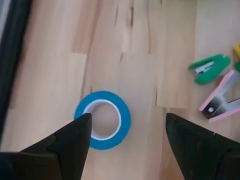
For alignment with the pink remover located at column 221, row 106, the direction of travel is right.
